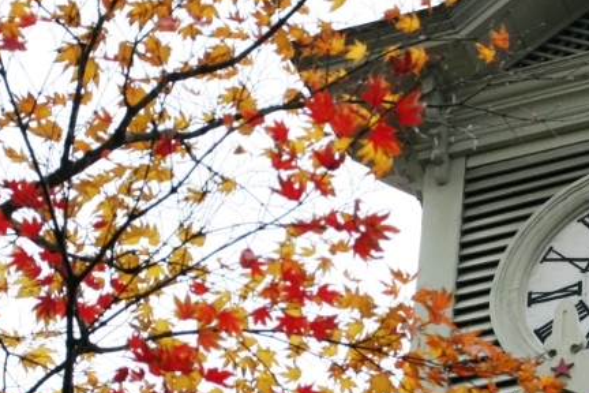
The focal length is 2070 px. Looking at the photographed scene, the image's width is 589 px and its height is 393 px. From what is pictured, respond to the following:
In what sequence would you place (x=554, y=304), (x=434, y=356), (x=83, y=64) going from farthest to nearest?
1. (x=554, y=304)
2. (x=434, y=356)
3. (x=83, y=64)

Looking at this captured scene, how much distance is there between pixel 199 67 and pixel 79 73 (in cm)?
103

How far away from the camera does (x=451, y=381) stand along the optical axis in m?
16.1

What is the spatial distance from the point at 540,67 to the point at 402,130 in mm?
2432

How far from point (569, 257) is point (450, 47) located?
225 centimetres

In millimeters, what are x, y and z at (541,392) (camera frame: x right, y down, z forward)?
(1593, 1260, 13213)

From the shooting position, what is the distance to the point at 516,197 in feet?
58.2

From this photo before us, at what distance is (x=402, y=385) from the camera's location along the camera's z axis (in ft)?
39.8

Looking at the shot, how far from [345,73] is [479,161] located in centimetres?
624

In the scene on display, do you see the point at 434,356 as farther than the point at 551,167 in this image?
No

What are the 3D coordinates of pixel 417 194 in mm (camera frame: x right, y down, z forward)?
(1127, -20, 18876)

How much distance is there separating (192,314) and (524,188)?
7.61 metres

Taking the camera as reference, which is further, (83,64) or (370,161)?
(370,161)

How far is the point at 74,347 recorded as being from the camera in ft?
31.9

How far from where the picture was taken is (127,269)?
1010 cm

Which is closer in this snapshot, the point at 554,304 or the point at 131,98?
the point at 131,98

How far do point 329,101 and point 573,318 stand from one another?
4406 mm

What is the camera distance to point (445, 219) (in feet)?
58.4

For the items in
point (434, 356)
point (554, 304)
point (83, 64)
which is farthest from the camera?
point (554, 304)

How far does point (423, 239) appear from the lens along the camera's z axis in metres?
17.8

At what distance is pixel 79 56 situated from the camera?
10296 mm

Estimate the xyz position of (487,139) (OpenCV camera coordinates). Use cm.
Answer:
(168, -50, 1802)

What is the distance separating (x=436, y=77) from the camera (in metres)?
17.7
